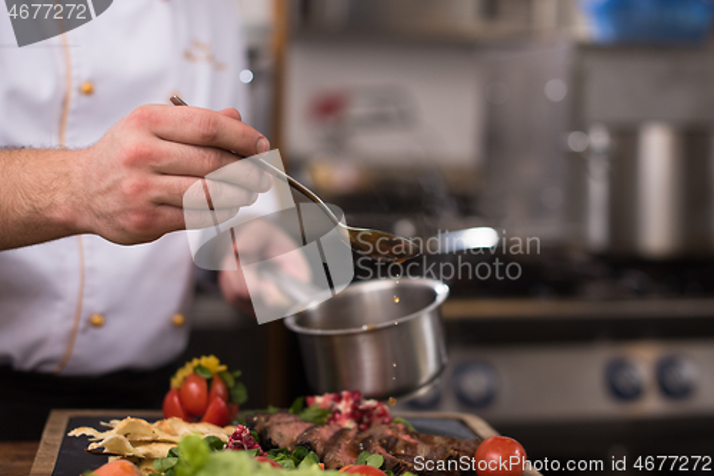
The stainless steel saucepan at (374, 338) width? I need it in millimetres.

130 mm.

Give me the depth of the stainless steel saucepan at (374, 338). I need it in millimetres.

851 mm.

